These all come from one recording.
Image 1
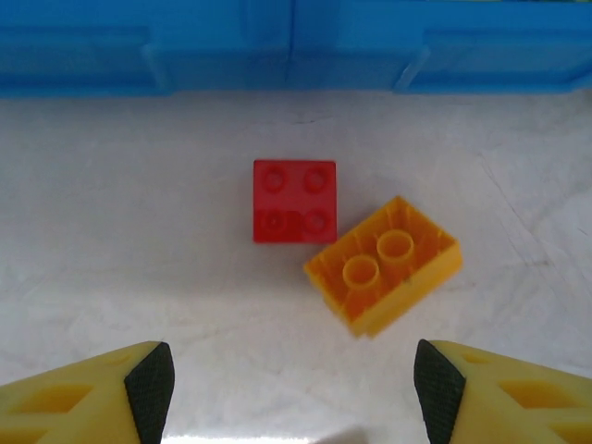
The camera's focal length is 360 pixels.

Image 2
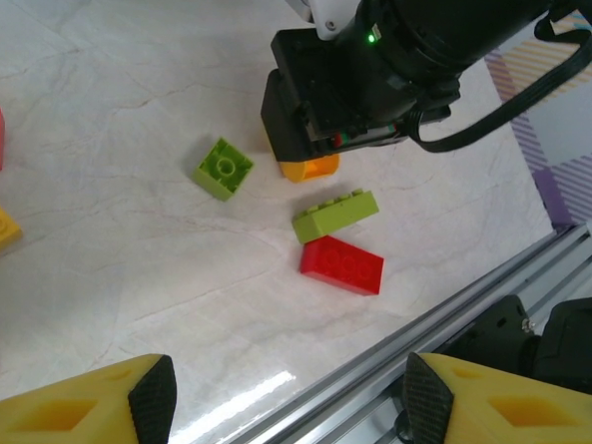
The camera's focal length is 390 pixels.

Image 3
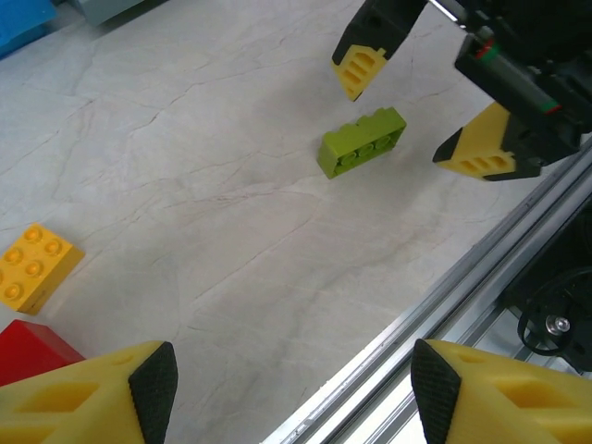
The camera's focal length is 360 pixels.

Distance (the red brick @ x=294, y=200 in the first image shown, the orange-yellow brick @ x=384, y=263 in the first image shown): 4 cm
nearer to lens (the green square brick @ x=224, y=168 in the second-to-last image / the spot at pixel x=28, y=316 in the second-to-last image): The spot at pixel x=28, y=316 in the second-to-last image
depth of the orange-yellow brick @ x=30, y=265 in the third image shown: 22 cm
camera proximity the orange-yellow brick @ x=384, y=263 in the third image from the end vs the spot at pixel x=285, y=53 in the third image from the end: The spot at pixel x=285, y=53 in the third image from the end
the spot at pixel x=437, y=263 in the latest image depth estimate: 26 cm
